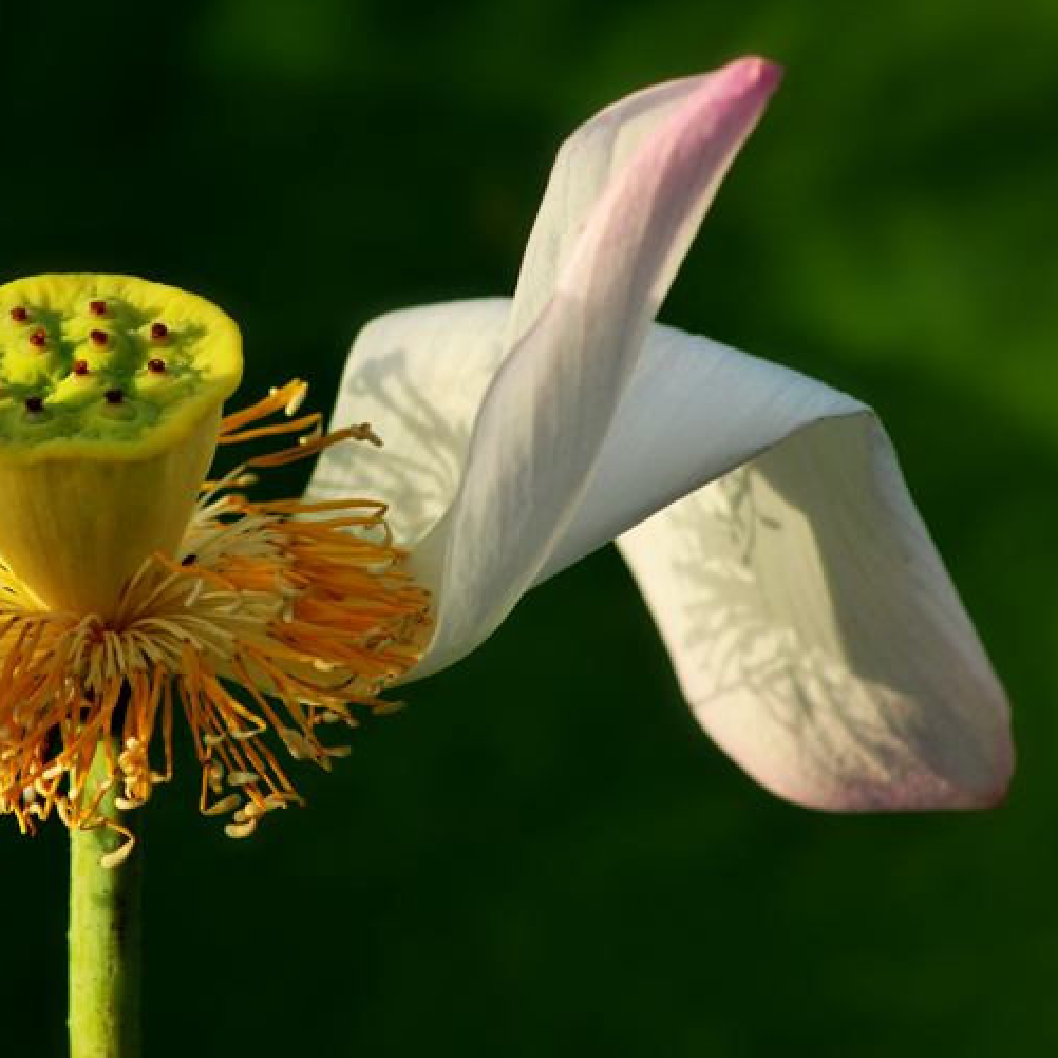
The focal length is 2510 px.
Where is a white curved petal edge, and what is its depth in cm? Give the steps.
Position in the image: (577, 364)
Edges: (421, 672), (742, 60)
Size in the image = √((742 - 421)² + (672 - 60)²) = 691 px
Real size ≈ 6.3 cm
Depth = focal length × real size / size in the image = 2510 × 6.3 / 691 = 22.9 cm
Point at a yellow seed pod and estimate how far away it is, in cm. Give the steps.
Position in the image: (72, 421)
Edges: (43, 277), (110, 611)
Size in the image = √((110 - 43)² + (611 - 277)²) = 341 px
Real size ≈ 3.5 cm
Depth = focal length × real size / size in the image = 2510 × 3.5 / 341 = 25.8 cm
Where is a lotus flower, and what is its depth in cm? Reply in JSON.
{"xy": [237, 577], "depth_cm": 27.6}
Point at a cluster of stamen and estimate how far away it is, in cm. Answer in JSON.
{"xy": [155, 653], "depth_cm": 27.1}
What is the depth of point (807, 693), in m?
0.288
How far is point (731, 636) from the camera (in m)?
0.295
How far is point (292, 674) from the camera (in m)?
0.272
